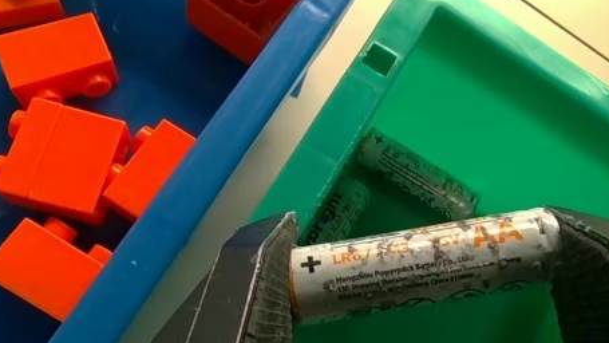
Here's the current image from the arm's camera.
The object referred to as the battery @ 487,255 is roughly 46 millimeters long.
